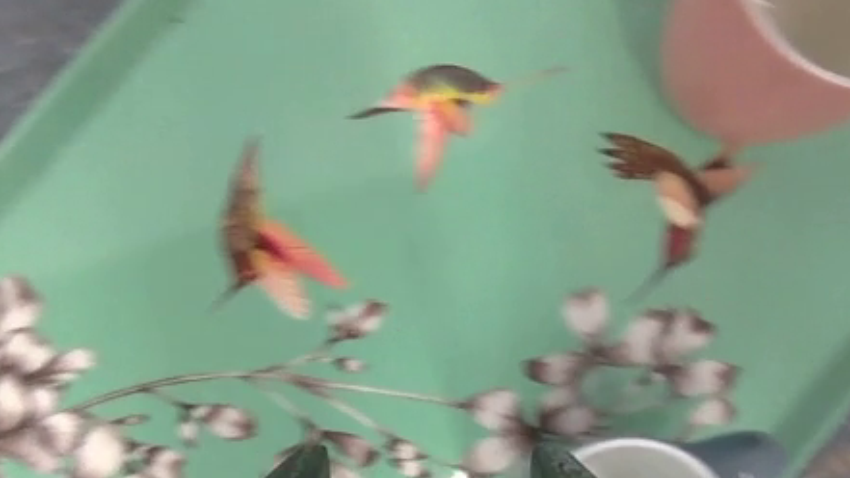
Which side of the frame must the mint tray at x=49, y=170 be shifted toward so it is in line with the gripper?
Right
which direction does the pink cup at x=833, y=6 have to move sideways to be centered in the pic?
Left
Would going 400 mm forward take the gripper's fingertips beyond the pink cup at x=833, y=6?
Yes
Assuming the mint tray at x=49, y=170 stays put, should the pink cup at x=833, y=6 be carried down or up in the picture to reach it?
Down
